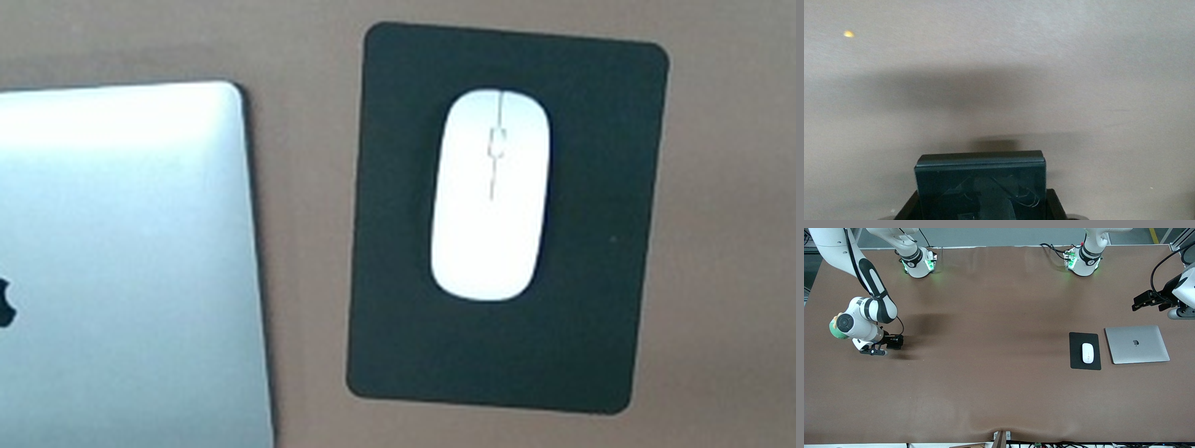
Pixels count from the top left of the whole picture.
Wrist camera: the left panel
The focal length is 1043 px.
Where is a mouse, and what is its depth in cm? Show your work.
Position in the image: (491, 197)
Opposite edges: (479, 301), (502, 92)
Span in the image = √((502 - 479)² + (301 - 92)²) = 210 px
Actual span ≈ 11.2 cm
Distance = focal length × actual span / span in the image = 1043 × 11.2 / 210 = 55.6 cm
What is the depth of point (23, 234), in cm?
56.8
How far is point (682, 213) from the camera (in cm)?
58.2
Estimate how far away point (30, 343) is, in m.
0.583
